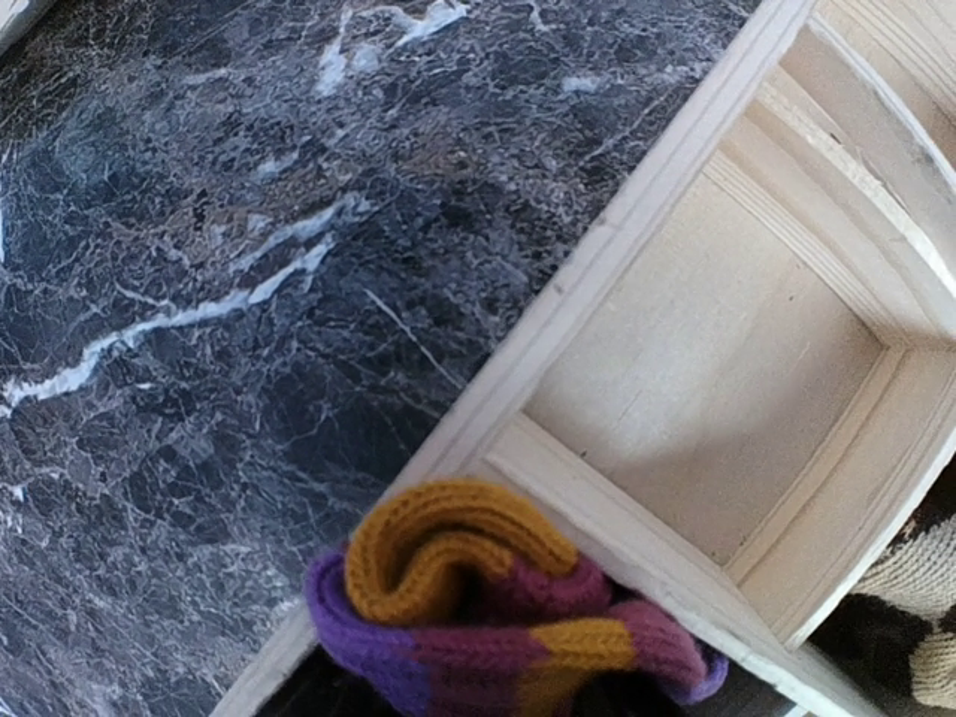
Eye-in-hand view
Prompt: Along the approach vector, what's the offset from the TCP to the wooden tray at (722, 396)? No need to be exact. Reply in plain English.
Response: The forward distance from the fingertips along the tool axis to the wooden tray at (722, 396) is 3 cm.

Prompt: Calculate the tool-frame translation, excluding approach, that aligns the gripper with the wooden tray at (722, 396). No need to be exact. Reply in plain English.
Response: Aligning the claw with the wooden tray at (722, 396) in the gripper frame takes 6 cm right and 3 cm up.

